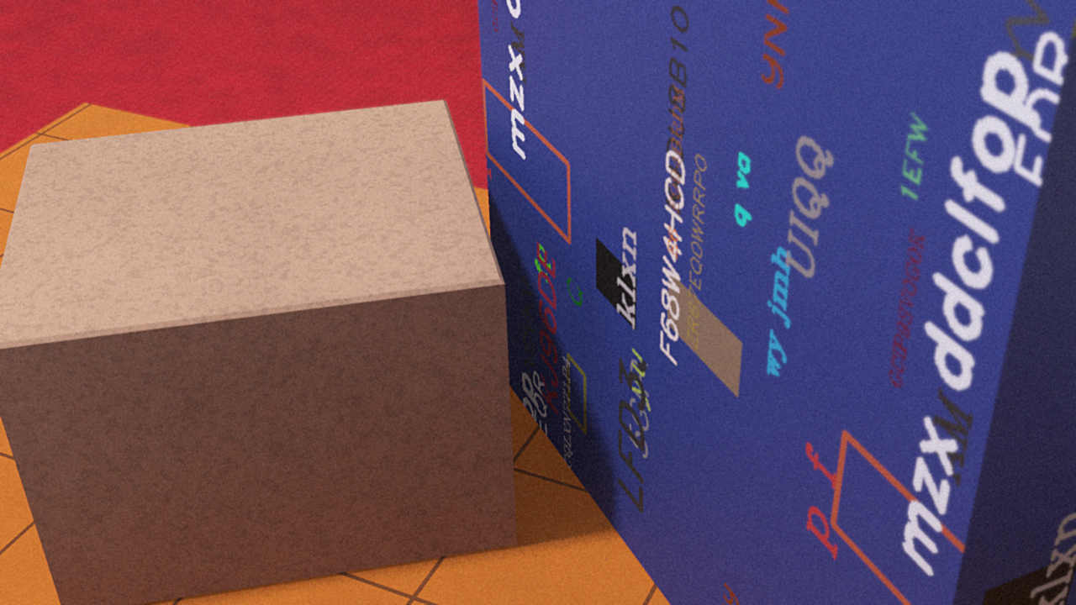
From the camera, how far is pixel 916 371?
17.3cm

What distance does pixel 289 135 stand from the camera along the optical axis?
29.9 cm

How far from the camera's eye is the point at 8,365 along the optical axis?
0.783 feet

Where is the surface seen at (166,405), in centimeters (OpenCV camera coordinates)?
(-6.8, 1.9, 25.0)

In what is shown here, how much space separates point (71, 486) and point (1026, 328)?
179mm

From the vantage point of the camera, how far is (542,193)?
0.278 metres

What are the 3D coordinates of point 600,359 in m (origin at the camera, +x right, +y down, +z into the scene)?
(0.013, 0.011, 0.272)

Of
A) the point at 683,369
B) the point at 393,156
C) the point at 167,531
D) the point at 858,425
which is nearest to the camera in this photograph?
the point at 858,425

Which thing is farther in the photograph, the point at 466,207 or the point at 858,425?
the point at 466,207

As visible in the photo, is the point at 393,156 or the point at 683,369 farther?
the point at 393,156

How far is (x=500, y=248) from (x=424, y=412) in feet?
0.201

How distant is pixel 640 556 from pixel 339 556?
62 mm

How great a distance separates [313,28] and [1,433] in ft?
7.404

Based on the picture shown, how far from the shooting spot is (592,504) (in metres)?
0.298

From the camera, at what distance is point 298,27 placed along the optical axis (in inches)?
98.64

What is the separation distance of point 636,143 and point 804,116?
0.053 metres

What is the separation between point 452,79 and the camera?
230.1 centimetres

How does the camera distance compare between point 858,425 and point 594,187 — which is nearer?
point 858,425

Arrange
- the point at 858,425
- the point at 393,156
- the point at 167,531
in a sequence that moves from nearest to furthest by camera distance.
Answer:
the point at 858,425 < the point at 167,531 < the point at 393,156

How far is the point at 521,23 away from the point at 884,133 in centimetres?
11.4

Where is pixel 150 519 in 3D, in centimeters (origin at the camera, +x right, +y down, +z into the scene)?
(-7.6, 4.2, 26.4)

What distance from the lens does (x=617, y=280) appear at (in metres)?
0.254

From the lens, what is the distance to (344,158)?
0.290 meters
